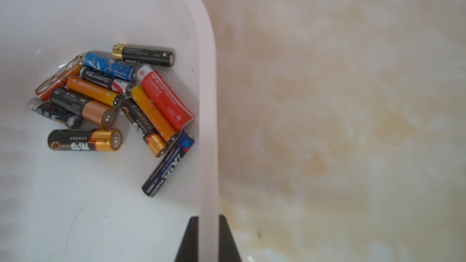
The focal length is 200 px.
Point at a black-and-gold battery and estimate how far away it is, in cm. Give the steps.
Location: (64, 140)
Edges: (47, 141), (121, 139)
Span in the image = √((121 - 47)² + (141 - 139)²) = 74 px
True span ≈ 5.8 cm
Depth = focal length × true span / span in the image = 200 × 5.8 / 74 = 15.7 cm
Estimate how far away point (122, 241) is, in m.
0.140
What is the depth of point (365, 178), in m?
0.121
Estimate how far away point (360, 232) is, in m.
0.117
